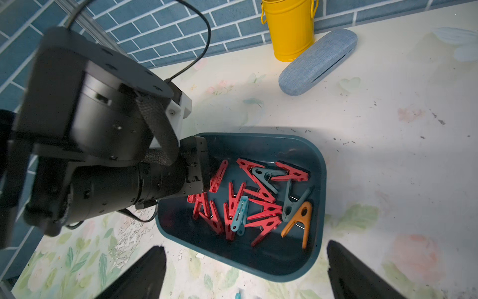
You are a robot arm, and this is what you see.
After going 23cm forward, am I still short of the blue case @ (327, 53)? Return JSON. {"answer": true}
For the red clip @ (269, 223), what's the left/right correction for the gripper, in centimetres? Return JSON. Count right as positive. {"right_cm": 4.2}
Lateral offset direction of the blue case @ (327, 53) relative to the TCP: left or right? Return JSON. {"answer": "right"}
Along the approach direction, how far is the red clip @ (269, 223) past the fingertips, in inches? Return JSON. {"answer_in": 4.9}
